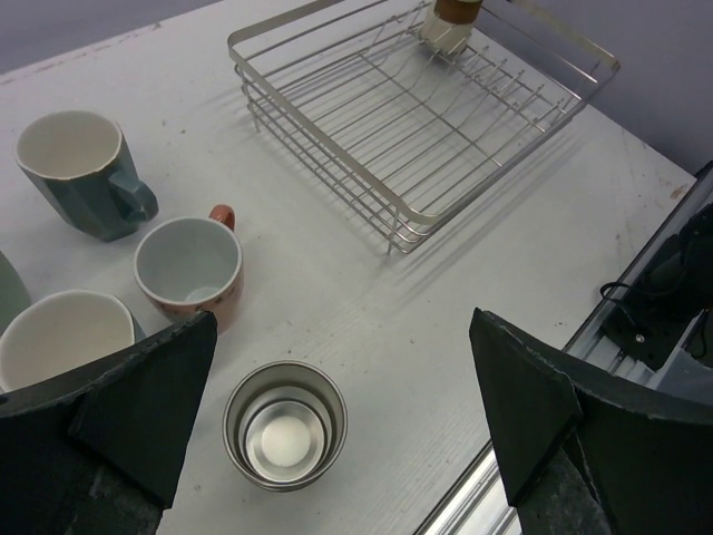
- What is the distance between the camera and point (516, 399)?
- 112 mm
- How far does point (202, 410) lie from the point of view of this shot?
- 378 mm
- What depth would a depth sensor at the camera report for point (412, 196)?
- 534 mm
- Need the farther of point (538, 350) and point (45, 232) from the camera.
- point (45, 232)
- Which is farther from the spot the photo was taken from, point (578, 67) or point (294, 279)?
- point (578, 67)
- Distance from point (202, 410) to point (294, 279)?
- 154 mm
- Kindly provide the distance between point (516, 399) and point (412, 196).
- 441 mm
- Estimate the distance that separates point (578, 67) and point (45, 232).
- 788 mm
